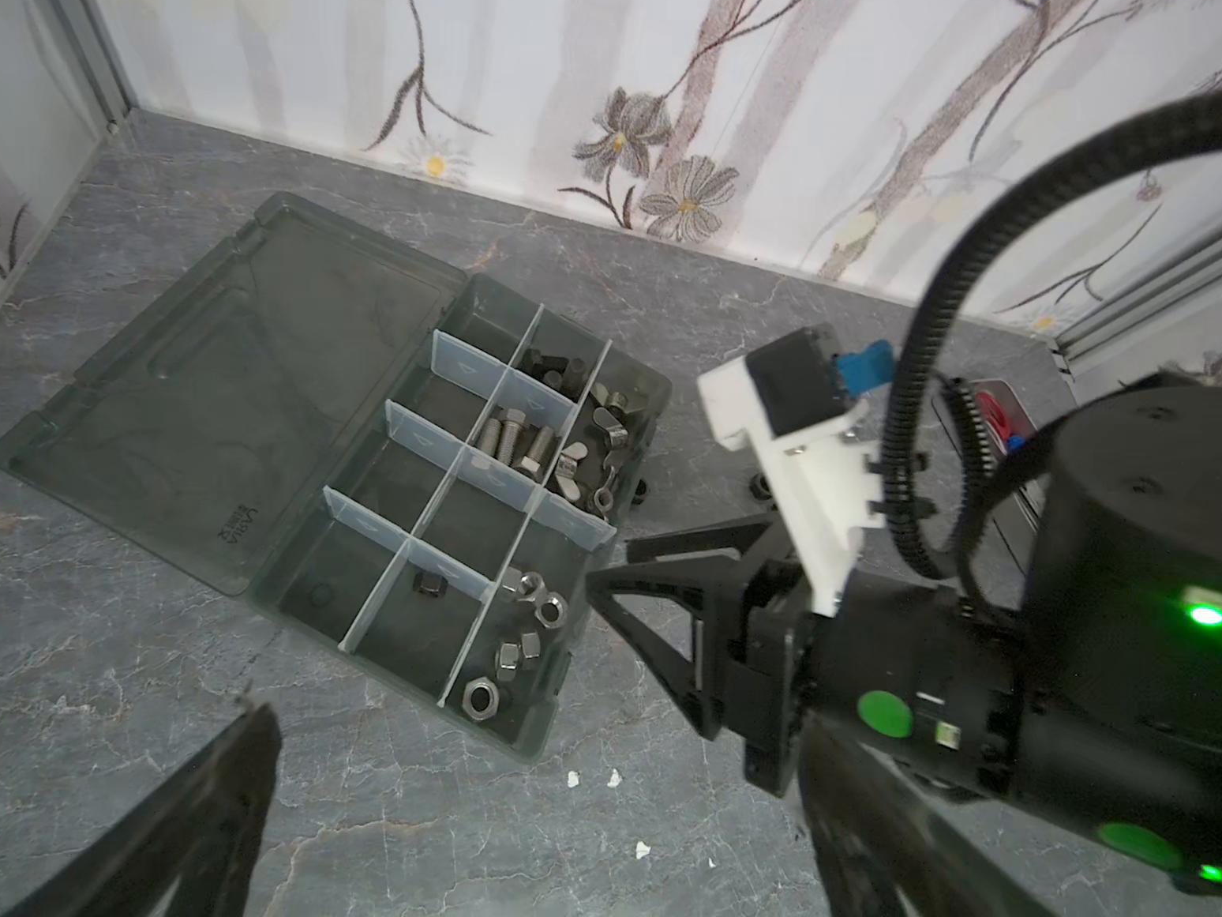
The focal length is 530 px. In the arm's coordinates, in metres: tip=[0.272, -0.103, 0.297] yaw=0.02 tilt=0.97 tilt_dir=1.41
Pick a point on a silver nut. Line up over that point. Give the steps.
Silver nut: at (481, 694)
Where the gripper would land: (419, 739)
Error right in the picture: about 0.039 m
Error up in the picture: about 0.024 m
Picture right, in the arm's axes = (cos(yaw), sin(yaw)) = (cos(0.02), sin(0.02)) = (1.000, 0.020)
Picture up, in the arm's axes = (-sin(yaw), cos(yaw)) = (-0.020, 1.000)
Move = error right * picture right + error up * picture up = 0.039 * (1.000, 0.020) + 0.024 * (-0.020, 1.000) = (0.039, 0.025) m
New position = tip + move = (0.272, -0.103) + (0.039, 0.025) = (0.311, -0.078) m
Distance to move = sqrt(0.039^2 + 0.025^2) = 0.046 m
Lined up before the move (within 0.02 m)? 0.046 >= 0.02, so no
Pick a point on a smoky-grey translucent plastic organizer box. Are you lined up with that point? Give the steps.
Smoky-grey translucent plastic organizer box: at (264, 431)
Where the gripper would land: (419, 739)
Error right in the picture: about -0.133 m
Error up in the picture: about 0.195 m
Picture right, in the arm's axes = (cos(yaw), sin(yaw)) = (cos(0.02), sin(0.02)) = (1.000, 0.020)
Picture up, in the arm's axes = (-sin(yaw), cos(yaw)) = (-0.020, 1.000)
Move = error right * picture right + error up * picture up = -0.133 * (1.000, 0.020) + 0.195 * (-0.020, 1.000) = (-0.137, 0.192) m
New position = tip + move = (0.272, -0.103) + (-0.137, 0.192) = (0.135, 0.089) m
Distance to move = sqrt((-0.137)^2 + 0.192^2) = 0.236 m
Lined up (within 0.02 m)? 0.236 >= 0.02, so no
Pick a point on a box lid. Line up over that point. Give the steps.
Box lid: at (201, 425)
Where the gripper would land: (419, 739)
Error right in the picture: about -0.177 m
Error up in the picture: about 0.196 m
Picture right, in the arm's axes = (cos(yaw), sin(yaw)) = (cos(0.02), sin(0.02)) = (1.000, 0.020)
Picture up, in the arm's axes = (-sin(yaw), cos(yaw)) = (-0.020, 1.000)
Move = error right * picture right + error up * picture up = -0.177 * (1.000, 0.020) + 0.196 * (-0.020, 1.000) = (-0.181, 0.192) m
New position = tip + move = (0.272, -0.103) + (-0.181, 0.192) = (0.091, 0.089) m
Distance to move = sqrt((-0.181)^2 + 0.192^2) = 0.264 m
Lined up before the move (within 0.02 m)? 0.264 >= 0.02, so no
